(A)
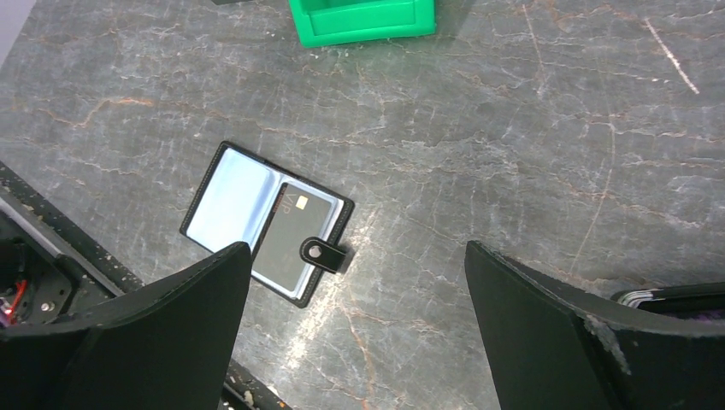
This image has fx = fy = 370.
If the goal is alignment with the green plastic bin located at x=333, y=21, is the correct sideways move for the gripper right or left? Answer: left
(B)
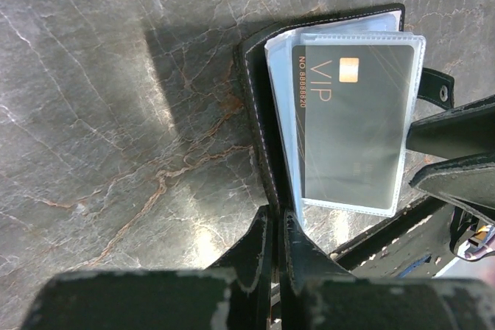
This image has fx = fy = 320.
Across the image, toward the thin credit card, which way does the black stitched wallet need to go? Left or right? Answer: left
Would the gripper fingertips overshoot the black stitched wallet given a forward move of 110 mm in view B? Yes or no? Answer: yes
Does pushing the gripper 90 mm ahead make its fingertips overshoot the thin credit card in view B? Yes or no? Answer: yes
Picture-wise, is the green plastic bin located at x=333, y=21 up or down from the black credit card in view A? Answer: up
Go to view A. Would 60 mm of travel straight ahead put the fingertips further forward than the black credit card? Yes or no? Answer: no
